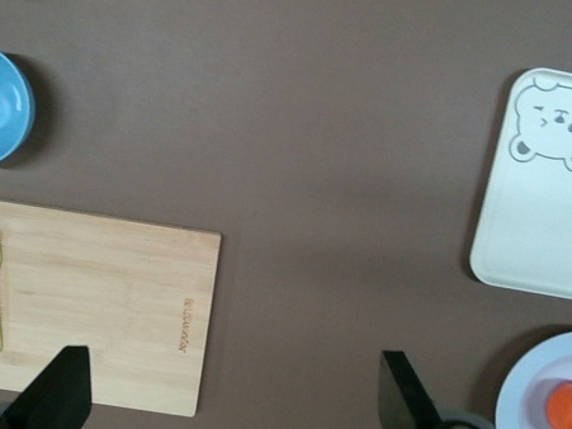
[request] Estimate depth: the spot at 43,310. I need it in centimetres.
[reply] 59.0 cm
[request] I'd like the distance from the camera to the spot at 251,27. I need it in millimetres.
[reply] 556 mm
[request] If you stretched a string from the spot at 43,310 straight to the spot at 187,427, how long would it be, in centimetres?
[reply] 23.5 cm
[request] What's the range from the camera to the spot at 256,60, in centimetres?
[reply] 56.3 cm
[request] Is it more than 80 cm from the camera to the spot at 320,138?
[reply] no
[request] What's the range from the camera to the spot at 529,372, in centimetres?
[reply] 63.6 cm
